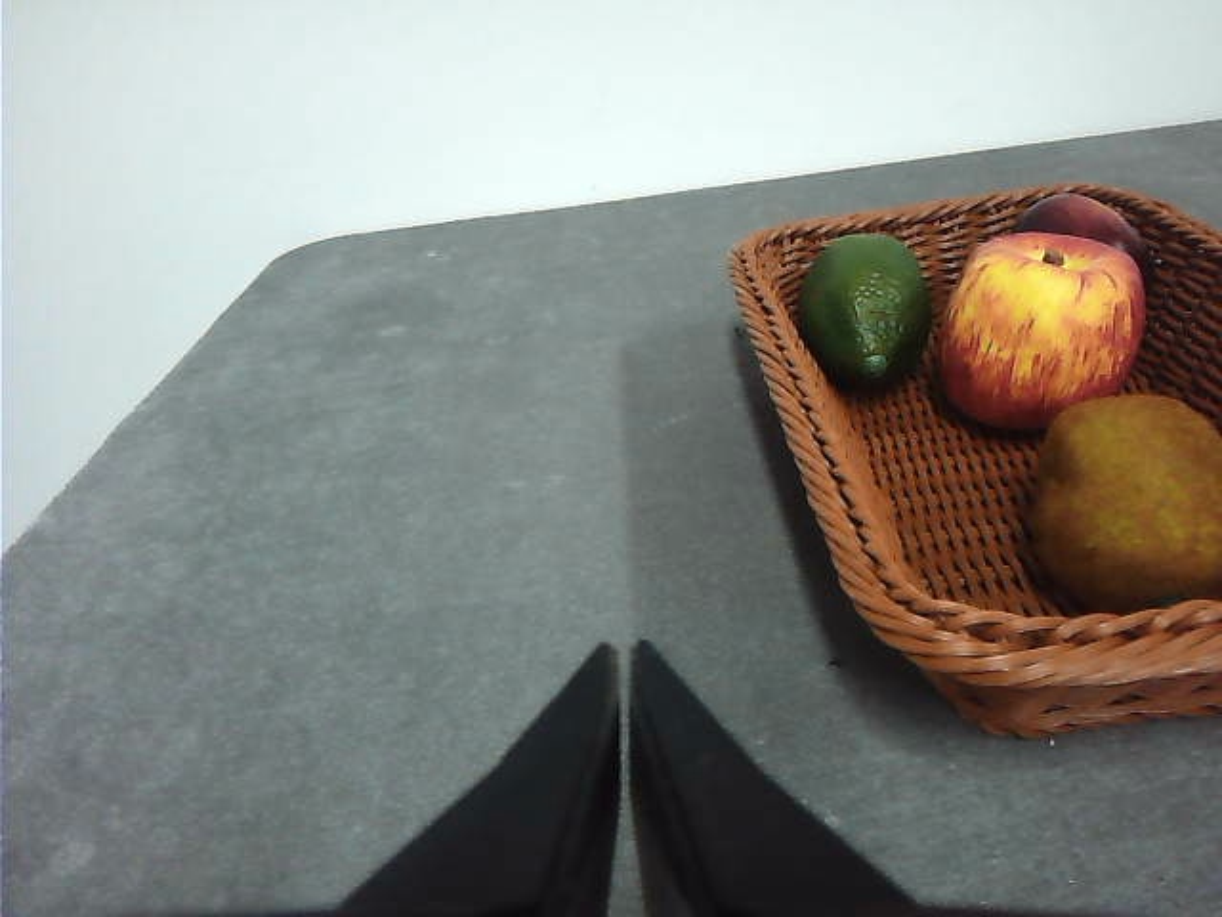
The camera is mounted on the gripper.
Looking at the image, the green fruit at pixel 863,306 is positioned relative to the wicker basket at pixel 919,495 in this vertical direction: up.
In image terms, the vertical direction the wicker basket at pixel 919,495 must move to reach the apple at pixel 1045,310 is up.
